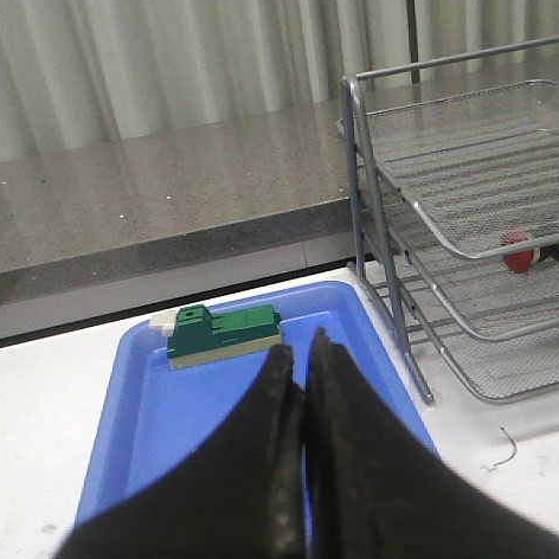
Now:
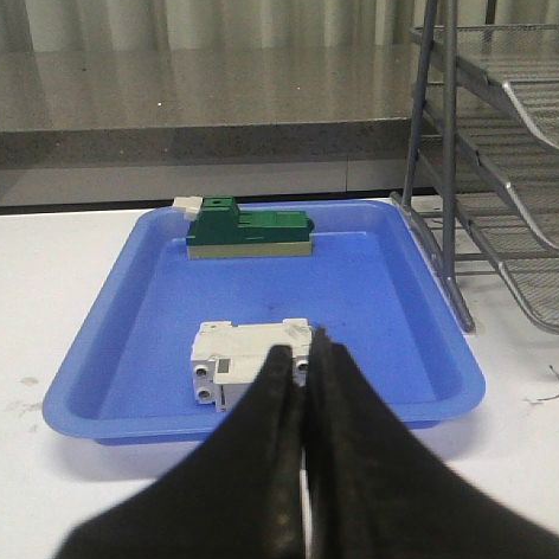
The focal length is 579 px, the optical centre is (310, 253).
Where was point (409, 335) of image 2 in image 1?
hidden
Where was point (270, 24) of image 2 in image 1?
[213, 100]
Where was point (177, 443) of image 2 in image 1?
out of view
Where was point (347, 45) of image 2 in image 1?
[288, 108]
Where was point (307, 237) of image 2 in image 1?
[276, 330]
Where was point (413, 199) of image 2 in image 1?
[367, 266]
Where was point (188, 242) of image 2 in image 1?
[169, 355]
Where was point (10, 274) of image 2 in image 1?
[10, 415]
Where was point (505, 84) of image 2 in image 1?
[415, 204]
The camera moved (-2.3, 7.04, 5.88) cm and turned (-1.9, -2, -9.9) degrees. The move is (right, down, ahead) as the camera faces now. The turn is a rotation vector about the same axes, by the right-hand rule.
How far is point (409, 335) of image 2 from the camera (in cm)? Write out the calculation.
Match in image 1: hidden, so can't triangulate
Estimated depth ≈ 43.2 cm
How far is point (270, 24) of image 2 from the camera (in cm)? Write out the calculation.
Match in image 1: (213, 100)
Lens distortion: small
Without the rotation = (213, 100) rotated by (1.9, 2, 9.9) degrees = (262, 67)
Disparity in y = 67 − 24 = 43 px
Pixels from centre = 67 − 253 = -186 px
Depth = (focal length × move down − pixels from centre × move ahead) ÷ disparity = (579 × 7.04 − (-186) × 5.88) ÷ 43 = (4076.16 − (-1093.68)) ÷ 43 = 5169.84 ÷ 43 = 120.2 cm
